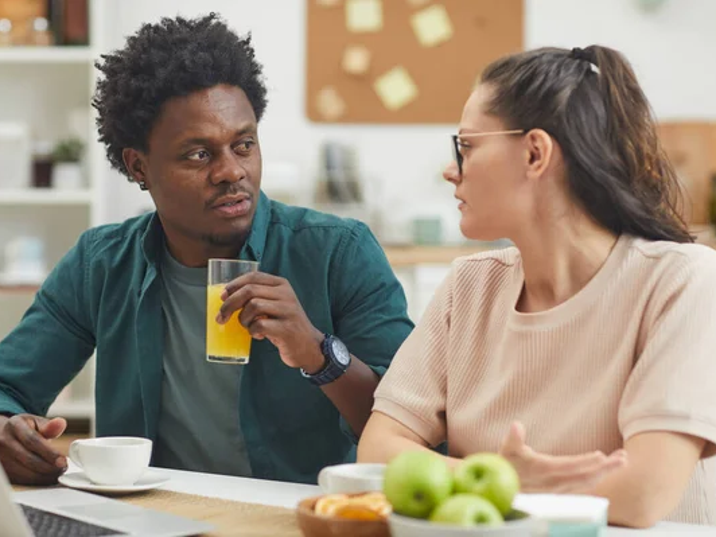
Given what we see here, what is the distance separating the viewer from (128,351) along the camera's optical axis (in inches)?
80.9

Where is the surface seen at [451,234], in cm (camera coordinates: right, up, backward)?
(37, 13, -447)

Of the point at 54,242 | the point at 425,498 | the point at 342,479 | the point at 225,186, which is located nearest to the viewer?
the point at 425,498

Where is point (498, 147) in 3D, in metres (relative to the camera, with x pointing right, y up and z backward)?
(0.20, 0.17, -1.61)

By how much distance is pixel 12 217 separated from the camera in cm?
463

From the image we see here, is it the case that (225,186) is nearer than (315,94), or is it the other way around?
(225,186)

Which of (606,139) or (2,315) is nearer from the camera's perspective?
(606,139)

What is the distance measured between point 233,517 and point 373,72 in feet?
11.5

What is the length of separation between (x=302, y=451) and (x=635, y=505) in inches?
32.0

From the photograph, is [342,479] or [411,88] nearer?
[342,479]

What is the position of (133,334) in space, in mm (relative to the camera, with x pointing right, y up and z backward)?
(-406, -119, -2044)

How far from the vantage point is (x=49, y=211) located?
4.63 meters

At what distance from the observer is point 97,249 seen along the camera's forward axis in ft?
6.94

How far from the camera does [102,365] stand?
207 centimetres

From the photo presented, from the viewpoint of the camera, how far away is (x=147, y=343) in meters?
2.00

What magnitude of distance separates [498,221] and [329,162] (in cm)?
291

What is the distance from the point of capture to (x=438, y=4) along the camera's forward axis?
4.63 meters

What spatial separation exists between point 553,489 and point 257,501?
399 mm

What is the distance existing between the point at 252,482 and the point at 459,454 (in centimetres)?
31

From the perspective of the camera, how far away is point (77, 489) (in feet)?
4.91

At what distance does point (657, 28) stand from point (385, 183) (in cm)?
126

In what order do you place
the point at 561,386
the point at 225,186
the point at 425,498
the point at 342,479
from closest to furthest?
the point at 425,498 → the point at 342,479 → the point at 561,386 → the point at 225,186

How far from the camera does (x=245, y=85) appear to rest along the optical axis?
80.2 inches
